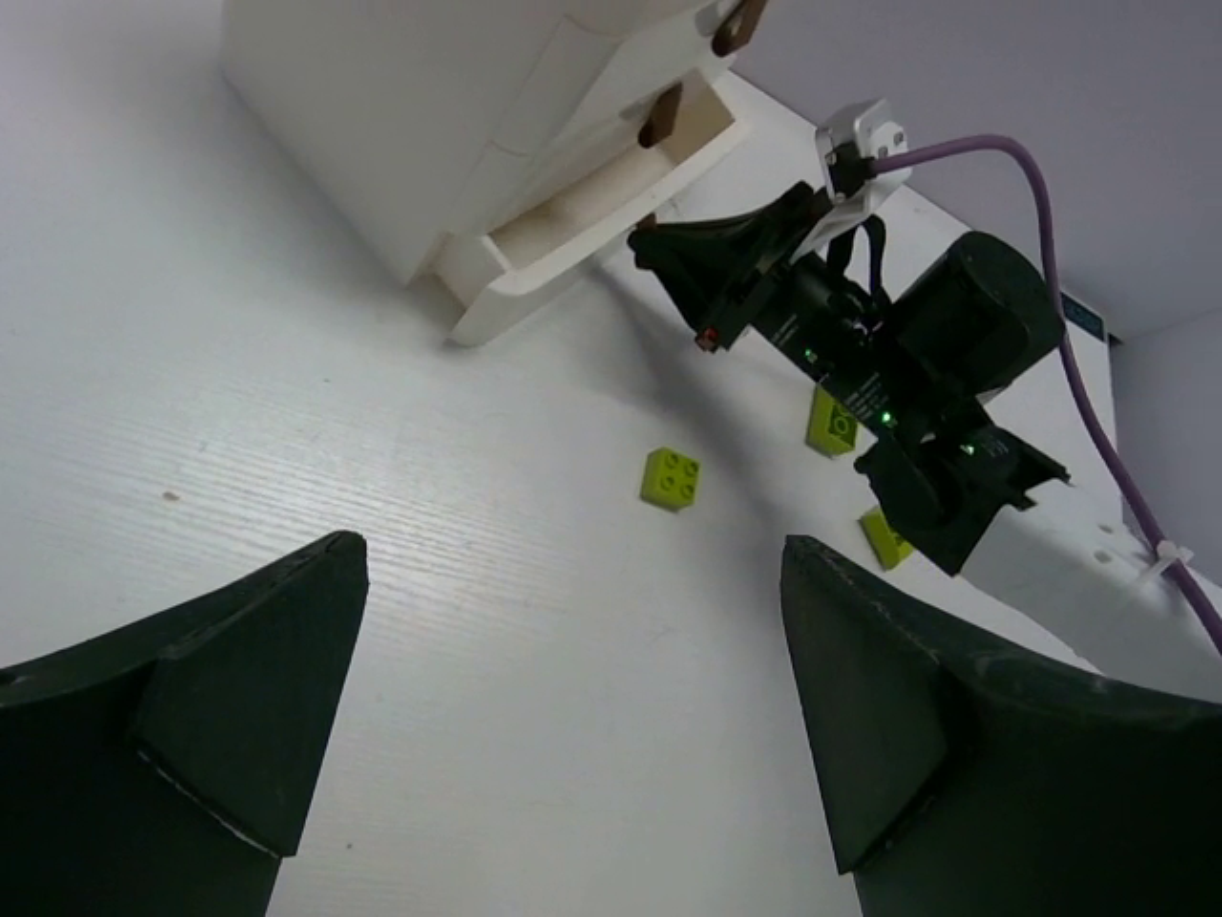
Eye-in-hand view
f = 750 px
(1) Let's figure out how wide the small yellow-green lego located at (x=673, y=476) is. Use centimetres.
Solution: The small yellow-green lego located at (x=673, y=476): about 3.7 cm.
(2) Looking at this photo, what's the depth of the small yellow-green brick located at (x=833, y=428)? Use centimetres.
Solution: That's 58.4 cm.
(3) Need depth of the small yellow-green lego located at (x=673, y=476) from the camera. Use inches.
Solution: The depth is 19.8 in.
